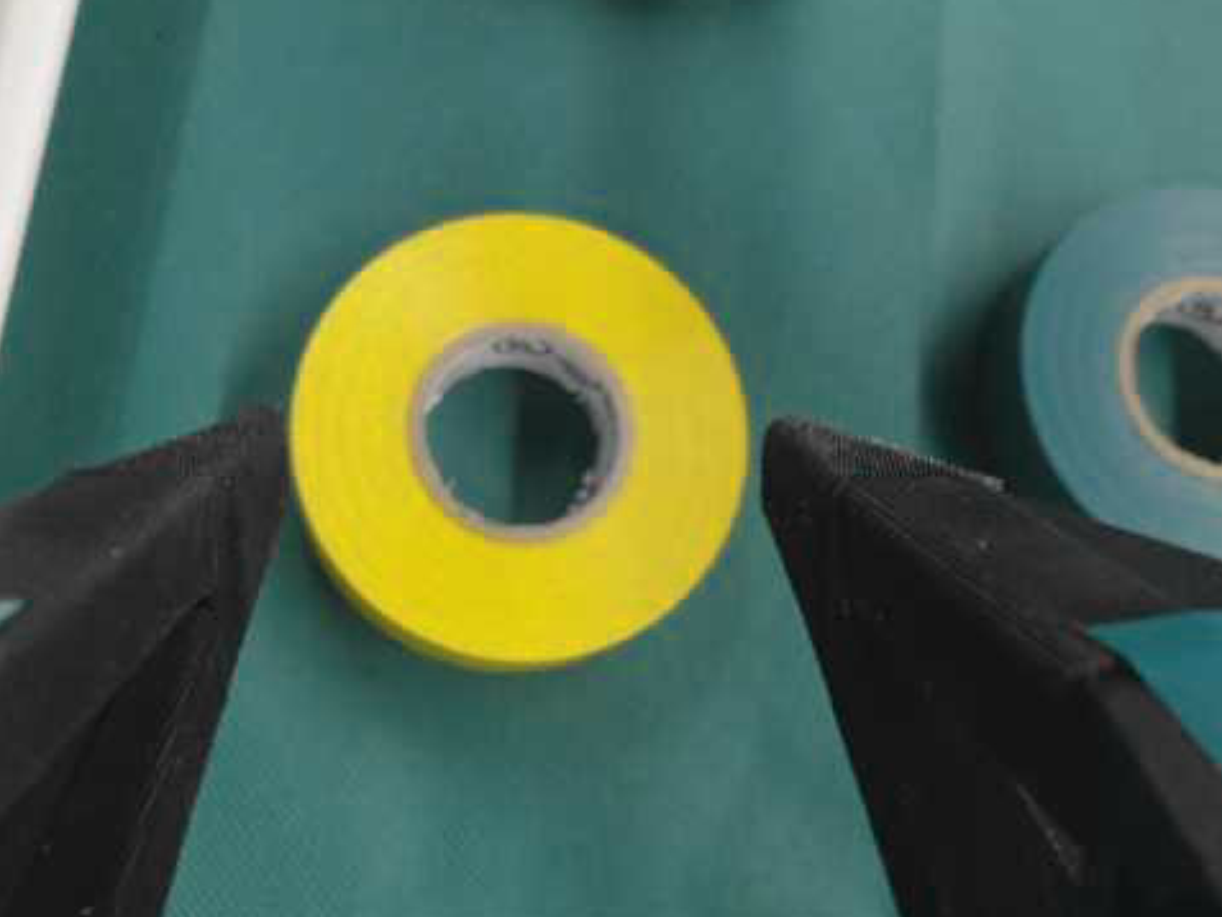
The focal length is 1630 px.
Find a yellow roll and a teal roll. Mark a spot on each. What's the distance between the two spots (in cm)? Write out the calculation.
Yellow roll: at (539, 293), depth ~ 26.8 cm
Teal roll: at (1205, 265), depth ~ 28.5 cm
Gap across the image ~ 11.7 cm
Depth gap = 28.5 - 26.8 = 1.7 cm
Straight-line distance = sqrt(gap across the image**2 + depth gap**2) = sqrt(11.7**2 + 1.7**2) = 11.8 cm
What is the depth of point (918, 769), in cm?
13.0
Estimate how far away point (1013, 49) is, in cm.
31.3
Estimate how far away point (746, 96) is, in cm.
30.3
